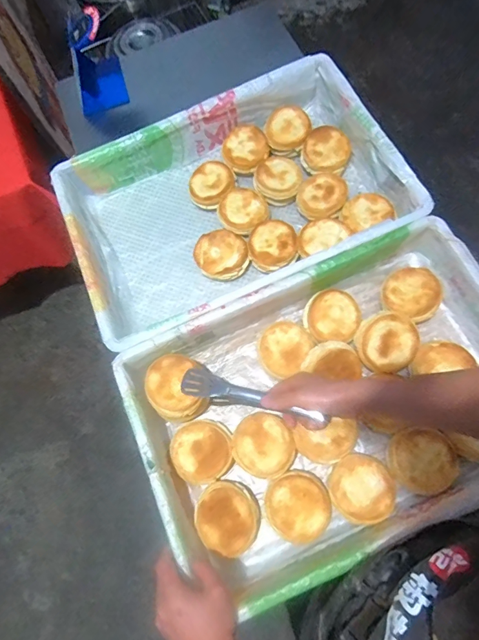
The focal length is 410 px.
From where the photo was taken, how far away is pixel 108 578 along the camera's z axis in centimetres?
144.3

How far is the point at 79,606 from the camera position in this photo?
139.3 cm

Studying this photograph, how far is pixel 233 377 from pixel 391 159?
485 millimetres

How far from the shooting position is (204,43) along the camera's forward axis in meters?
0.986

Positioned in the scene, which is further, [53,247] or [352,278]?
[53,247]

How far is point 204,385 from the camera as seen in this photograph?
0.659 m

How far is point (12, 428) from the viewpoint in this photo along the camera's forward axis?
161.8cm

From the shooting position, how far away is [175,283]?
819 millimetres

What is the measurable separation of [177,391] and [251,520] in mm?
229

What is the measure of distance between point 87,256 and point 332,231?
1.490 feet

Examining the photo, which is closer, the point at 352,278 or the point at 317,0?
the point at 352,278

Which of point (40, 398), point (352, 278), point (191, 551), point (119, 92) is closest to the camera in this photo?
point (191, 551)

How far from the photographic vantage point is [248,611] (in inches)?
20.85

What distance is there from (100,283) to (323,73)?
1.997 ft

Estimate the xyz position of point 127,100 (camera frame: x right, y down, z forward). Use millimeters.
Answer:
(-283, -553, 1023)

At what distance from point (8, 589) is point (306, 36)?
9.270ft

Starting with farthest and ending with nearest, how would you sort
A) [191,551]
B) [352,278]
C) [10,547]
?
1. [10,547]
2. [352,278]
3. [191,551]

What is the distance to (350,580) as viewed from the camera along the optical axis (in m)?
0.496

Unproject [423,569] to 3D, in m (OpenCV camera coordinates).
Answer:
(0.175, 0.237, 0.386)

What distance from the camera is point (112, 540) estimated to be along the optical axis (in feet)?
4.875

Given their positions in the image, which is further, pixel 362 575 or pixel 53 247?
pixel 53 247

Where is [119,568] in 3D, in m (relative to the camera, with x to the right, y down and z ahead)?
(-0.432, 0.894, 1.461)

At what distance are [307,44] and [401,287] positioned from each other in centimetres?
209.3
